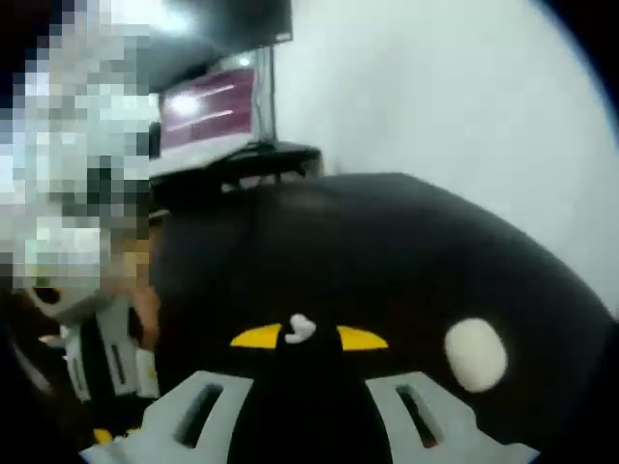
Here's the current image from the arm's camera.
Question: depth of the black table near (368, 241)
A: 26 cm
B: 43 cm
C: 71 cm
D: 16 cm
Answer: A

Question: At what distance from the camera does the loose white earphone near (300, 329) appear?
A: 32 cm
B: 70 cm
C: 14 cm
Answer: C

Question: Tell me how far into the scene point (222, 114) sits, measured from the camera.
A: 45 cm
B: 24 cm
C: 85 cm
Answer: A

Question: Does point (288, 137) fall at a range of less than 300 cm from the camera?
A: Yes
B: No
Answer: A

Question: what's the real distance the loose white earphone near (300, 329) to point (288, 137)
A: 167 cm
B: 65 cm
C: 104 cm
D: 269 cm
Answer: A

